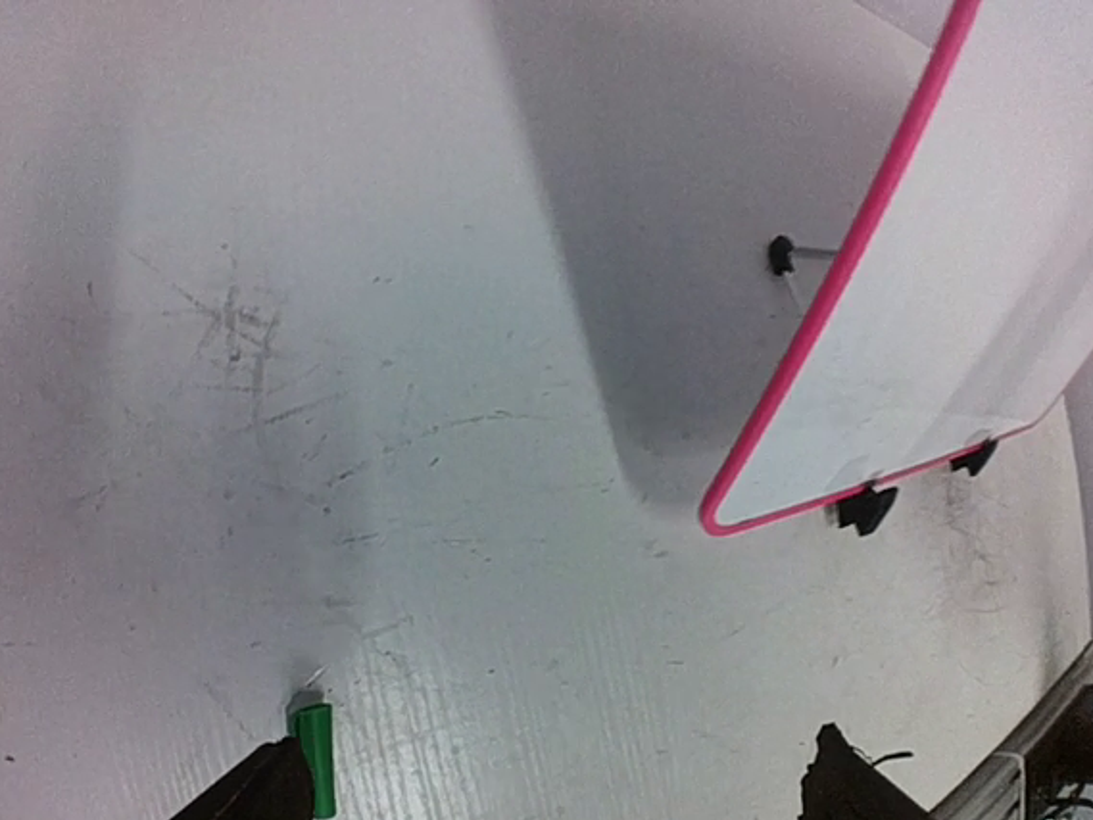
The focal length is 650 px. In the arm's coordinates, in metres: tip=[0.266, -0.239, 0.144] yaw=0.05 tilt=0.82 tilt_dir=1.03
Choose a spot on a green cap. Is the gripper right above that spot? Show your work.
Green cap: at (310, 721)
Going straight down, the gripper lands at: (355, 668)
Error right in the image ≈ -0.018 m
Error up in the image ≈ -0.018 m
Image right, in the arm's axes = (cos(yaw), sin(yaw)) = (cos(0.05), sin(0.05)) = (0.999, 0.050)
Image up, in the arm's axes = (-sin(yaw), cos(yaw)) = (-0.050, 0.999)
Move = error right · image right + error up · image up = -0.018 · (0.999, 0.050) + (-0.018) · (-0.050, 0.999) = (-0.017, -0.019) m
Target = tip + move = (0.266, -0.239) + (-0.017, -0.019) = (0.249, -0.258) m
Length of the move = √((-0.017)² + (-0.019)²) = 0.025 m
Lined up (within 0.02 m)? 0.025 ≥ 0.02, so no
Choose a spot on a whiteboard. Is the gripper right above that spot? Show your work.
Whiteboard: at (1030, 187)
Going straight down, the gripper lands at: (355, 668)
Error right in the image ≈ 0.186 m
Error up in the image ≈ 0.167 m
Image right, in the arm's axes = (cos(yaw), sin(yaw)) = (cos(0.05), sin(0.05)) = (0.999, 0.050)
Image up, in the arm's axes = (-sin(yaw), cos(yaw)) = (-0.050, 0.999)
Move = error right · image right + error up · image up = 0.186 · (0.999, 0.050) + 0.167 · (-0.050, 0.999) = (0.177, 0.176) m
Target = tip + move = (0.266, -0.239) + (0.177, 0.176) = (0.443, -0.063) m
Length of the move = √(0.177² + 0.176²) = 0.250 m
Lined up (within 0.02 m)? 0.250 ≥ 0.02, so no
